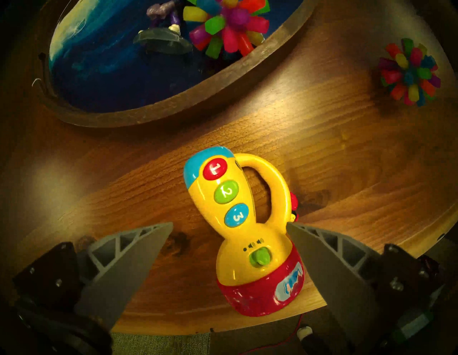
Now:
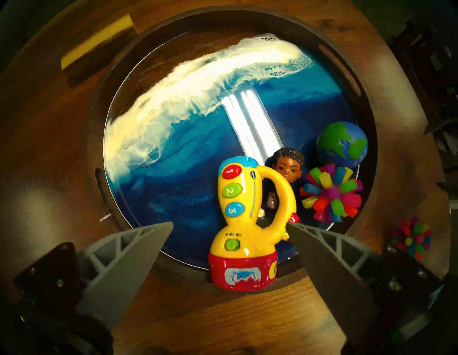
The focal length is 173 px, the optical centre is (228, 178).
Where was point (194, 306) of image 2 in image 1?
[113, 171]
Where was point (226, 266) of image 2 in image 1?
moved
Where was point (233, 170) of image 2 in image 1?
moved
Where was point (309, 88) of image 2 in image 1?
out of view
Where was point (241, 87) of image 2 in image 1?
out of view
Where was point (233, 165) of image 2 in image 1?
moved
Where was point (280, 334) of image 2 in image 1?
hidden
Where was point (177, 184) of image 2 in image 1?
[94, 38]
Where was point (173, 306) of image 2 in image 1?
[94, 174]
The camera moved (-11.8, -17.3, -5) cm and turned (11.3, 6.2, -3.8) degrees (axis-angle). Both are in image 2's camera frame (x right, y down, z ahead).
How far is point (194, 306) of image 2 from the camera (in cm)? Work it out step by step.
Match in image 1: (113, 171)
Lens distortion: too large to triangulate
Estimated depth ~ 24.0 cm
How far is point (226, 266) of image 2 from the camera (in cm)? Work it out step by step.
Match in image 1: it moved, so can't triangulate
Estimated depth ~ 16.4 cm
